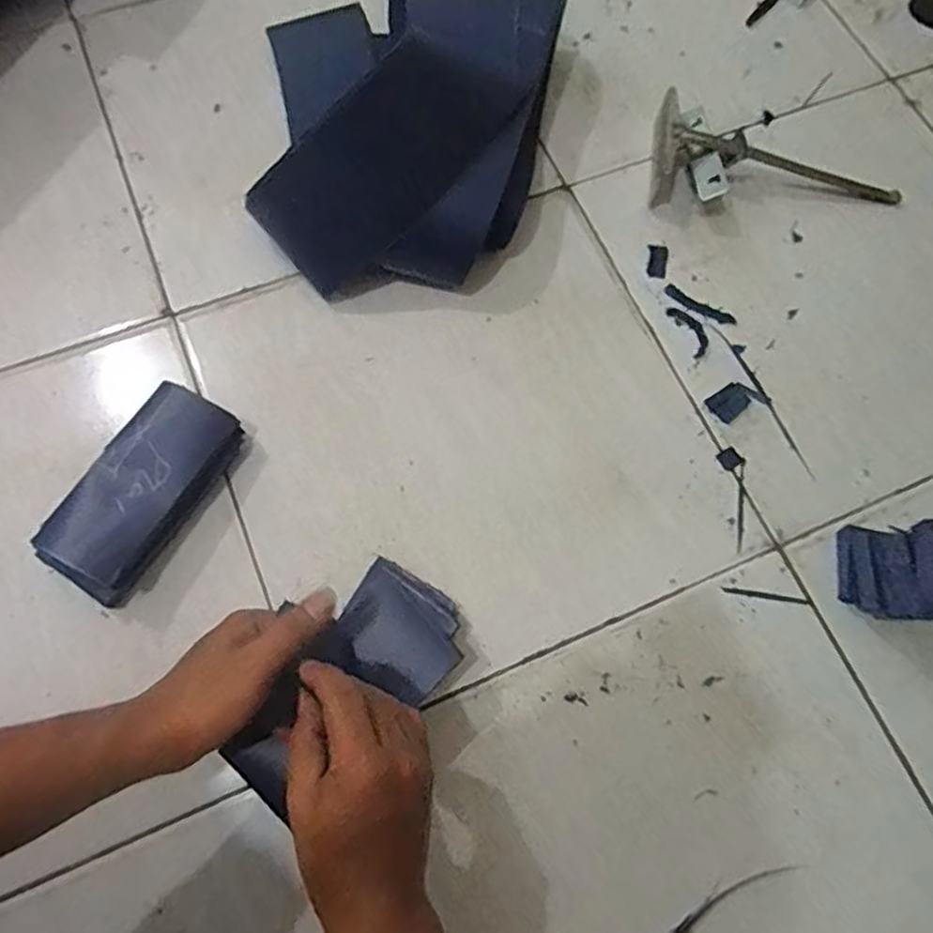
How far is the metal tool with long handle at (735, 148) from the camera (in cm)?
64.5
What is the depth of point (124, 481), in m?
0.502
